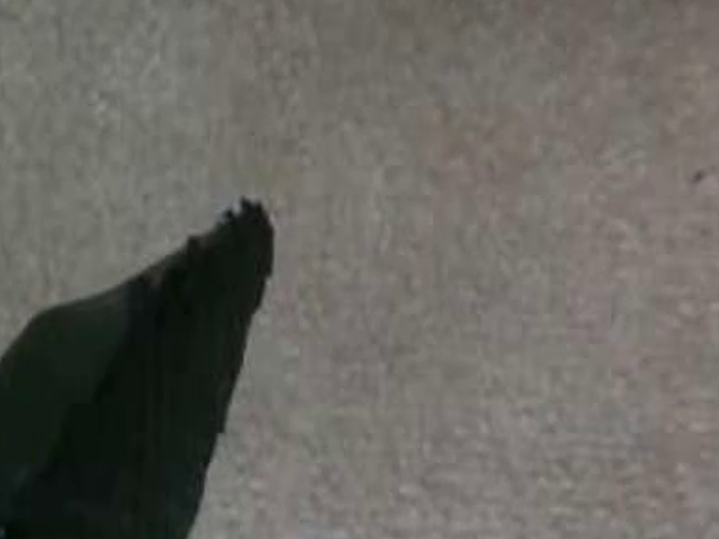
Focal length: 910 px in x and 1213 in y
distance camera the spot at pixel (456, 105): 22.4 centimetres
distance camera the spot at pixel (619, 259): 21.2 centimetres
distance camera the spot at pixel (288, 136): 23.6 centimetres
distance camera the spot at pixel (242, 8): 23.9 centimetres
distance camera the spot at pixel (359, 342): 23.4 centimetres
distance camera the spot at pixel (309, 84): 23.4 centimetres
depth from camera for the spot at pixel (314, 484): 24.2 centimetres
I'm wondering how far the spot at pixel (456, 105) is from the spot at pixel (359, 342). 5.1 centimetres
